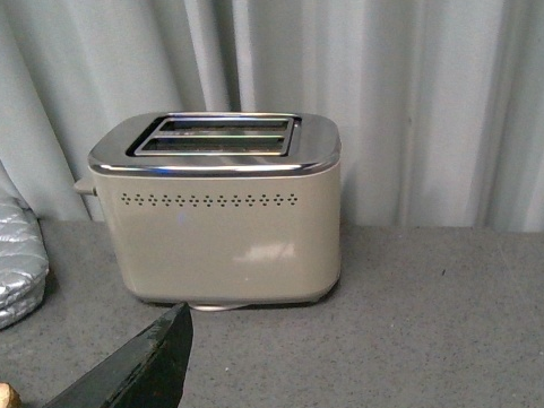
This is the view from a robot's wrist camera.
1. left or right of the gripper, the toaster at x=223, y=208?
left
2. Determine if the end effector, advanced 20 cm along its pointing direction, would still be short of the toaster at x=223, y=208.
yep
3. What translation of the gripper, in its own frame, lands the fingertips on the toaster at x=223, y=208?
left 11.1 cm, then down 14.1 cm, then forward 29.7 cm
